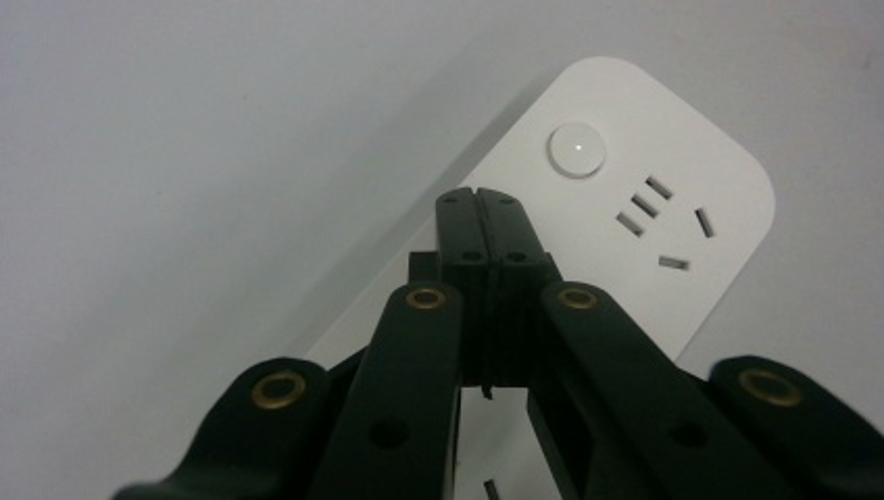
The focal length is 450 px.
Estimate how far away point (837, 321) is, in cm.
14.4
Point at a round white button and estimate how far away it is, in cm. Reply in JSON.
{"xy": [578, 146], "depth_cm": 11.9}
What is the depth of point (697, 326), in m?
0.112
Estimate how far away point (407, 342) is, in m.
0.064
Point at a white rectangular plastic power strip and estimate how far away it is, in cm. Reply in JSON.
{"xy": [670, 221], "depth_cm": 11.8}
